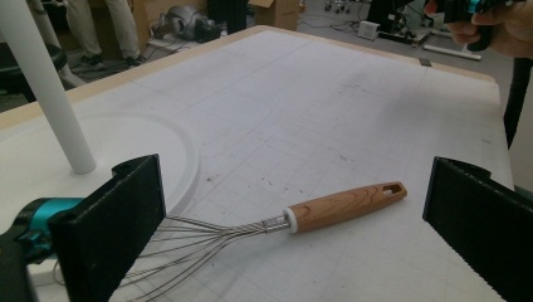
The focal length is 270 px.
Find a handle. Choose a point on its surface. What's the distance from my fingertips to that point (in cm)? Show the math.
Where the fingertips would meet: at (289, 169), depth ~ 11.4 cm
Handle: at (332, 209), depth ~ 22.2 cm
Forward = object depth - fingertip depth = 22.2 - 11.4 = 10.8 cm
Right of the fingertips ~ 4.4 cm
Down from the fingertips ~ 4.0 cm
Straight-line distance = sqrt(forward**2 + right**2 + down**2) = sqrt(10.8**2 + 4.4**2 + 4.0**2) = 12.3 cm
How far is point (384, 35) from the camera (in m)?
3.028
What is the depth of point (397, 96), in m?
0.437
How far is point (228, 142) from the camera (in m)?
0.313
